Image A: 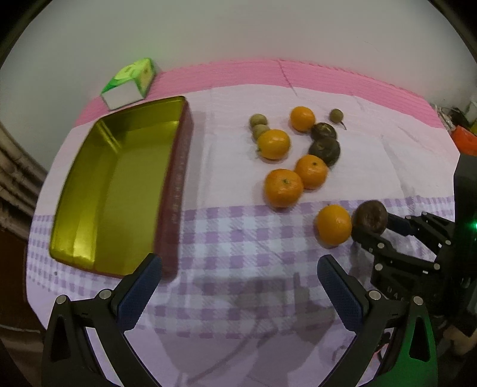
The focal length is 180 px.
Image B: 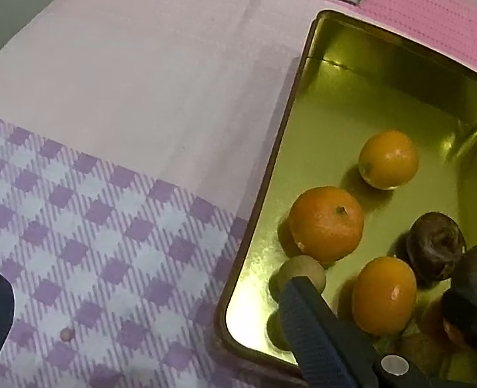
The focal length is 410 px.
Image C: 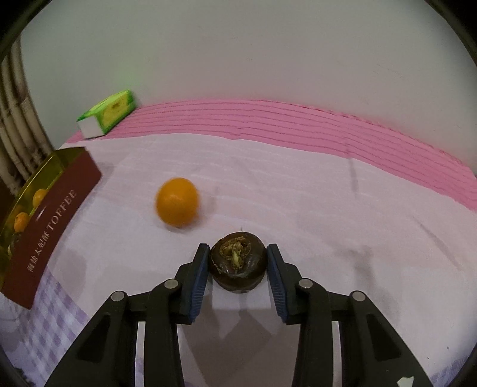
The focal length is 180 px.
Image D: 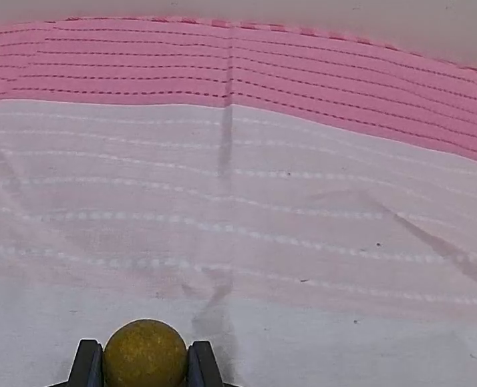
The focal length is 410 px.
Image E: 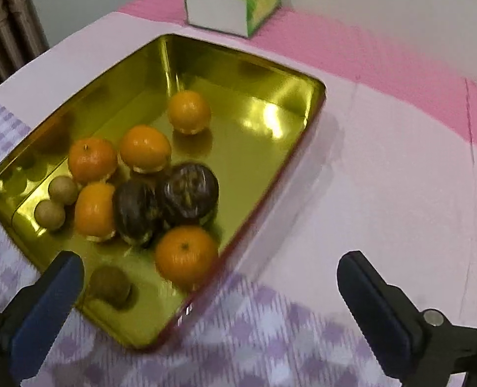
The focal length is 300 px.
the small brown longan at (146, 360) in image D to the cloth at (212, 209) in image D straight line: 8.2 centimetres.
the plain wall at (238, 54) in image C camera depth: 24.7 centimetres.
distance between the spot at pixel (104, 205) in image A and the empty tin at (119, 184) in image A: 3.6 centimetres.
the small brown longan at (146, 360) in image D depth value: 10.1 centimetres.
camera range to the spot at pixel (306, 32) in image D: 33.9 centimetres.
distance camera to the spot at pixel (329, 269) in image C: 11.3 centimetres.
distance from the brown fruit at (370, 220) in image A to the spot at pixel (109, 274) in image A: 24.9 centimetres.
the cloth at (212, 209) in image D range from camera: 17.2 centimetres.
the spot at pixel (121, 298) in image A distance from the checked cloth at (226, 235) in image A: 12.9 centimetres.
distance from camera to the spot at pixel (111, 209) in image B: 21.8 centimetres.
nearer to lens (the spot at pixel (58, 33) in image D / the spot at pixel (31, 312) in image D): The spot at pixel (31, 312) in image D.
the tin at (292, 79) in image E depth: 24.2 centimetres.
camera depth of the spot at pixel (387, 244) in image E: 20.6 centimetres.
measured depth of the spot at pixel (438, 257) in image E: 19.9 centimetres.
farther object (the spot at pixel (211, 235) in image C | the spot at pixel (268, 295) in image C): The spot at pixel (211, 235) in image C.
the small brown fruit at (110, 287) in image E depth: 16.2 centimetres.
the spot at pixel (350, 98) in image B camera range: 29.0 centimetres.
